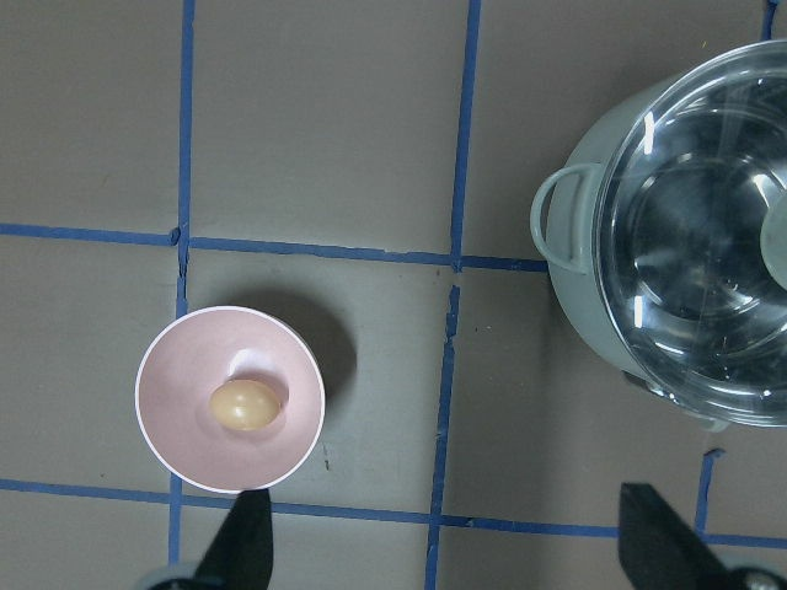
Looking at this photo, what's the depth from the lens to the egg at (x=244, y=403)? about 47.7cm
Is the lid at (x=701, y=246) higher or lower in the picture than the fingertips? higher
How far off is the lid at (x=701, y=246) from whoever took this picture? about 44.8cm
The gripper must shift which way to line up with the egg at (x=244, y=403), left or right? left
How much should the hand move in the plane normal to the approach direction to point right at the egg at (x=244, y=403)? left: 14.2cm and down: 6.7cm
